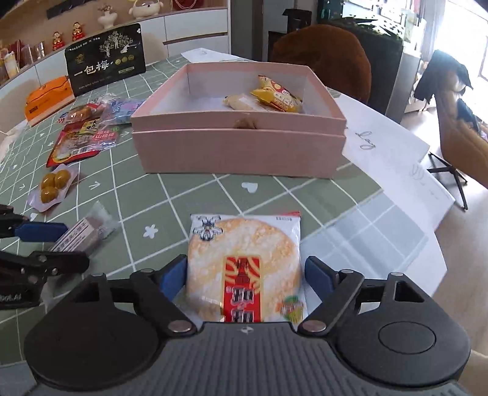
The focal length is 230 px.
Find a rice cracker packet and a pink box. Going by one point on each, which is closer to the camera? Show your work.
Rice cracker packet: at (244, 268), depth ≈ 12.4 cm
Pink box: at (238, 152), depth ≈ 20.1 cm
Depths: 12.4 < 20.1
Closer to the camera: rice cracker packet
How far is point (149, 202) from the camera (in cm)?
20.0
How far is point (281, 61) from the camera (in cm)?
92.7
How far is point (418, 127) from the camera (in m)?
1.973
